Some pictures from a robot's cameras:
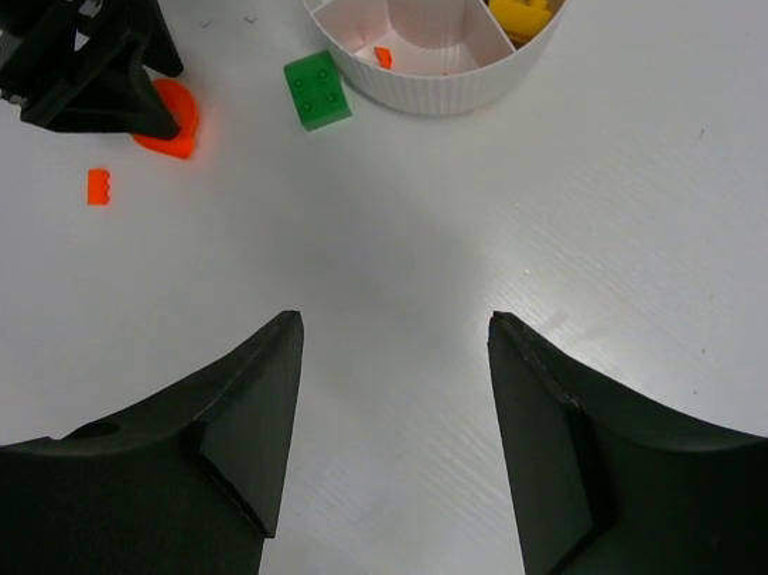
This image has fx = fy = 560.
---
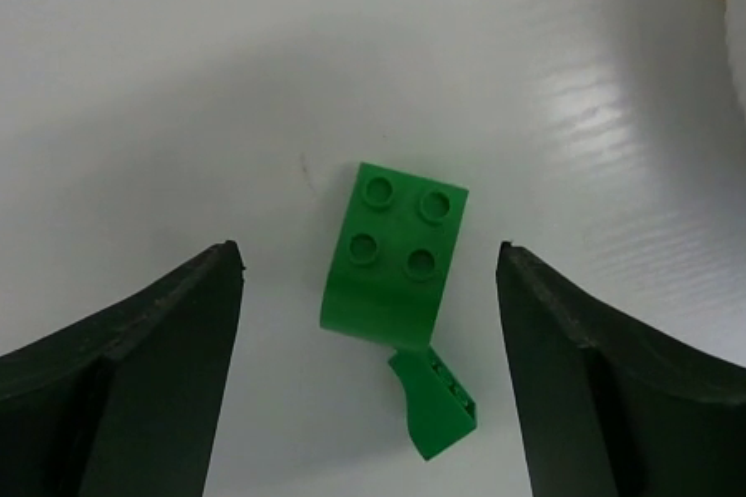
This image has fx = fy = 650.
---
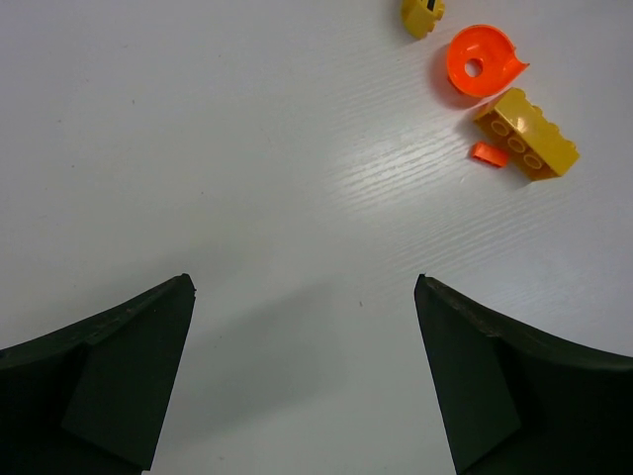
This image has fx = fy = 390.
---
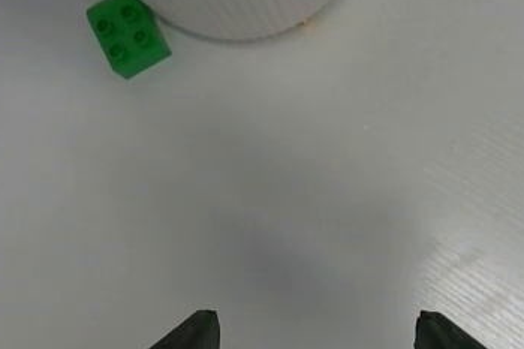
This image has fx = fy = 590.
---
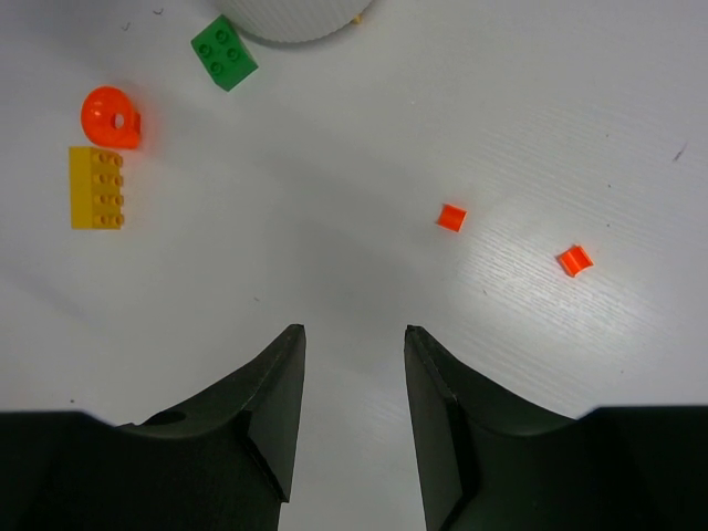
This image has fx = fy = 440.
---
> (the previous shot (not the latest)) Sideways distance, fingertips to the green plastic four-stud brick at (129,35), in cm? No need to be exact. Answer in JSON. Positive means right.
{"right_cm": -11}
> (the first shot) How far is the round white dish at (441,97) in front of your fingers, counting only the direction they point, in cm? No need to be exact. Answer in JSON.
{"answer_cm": 18}
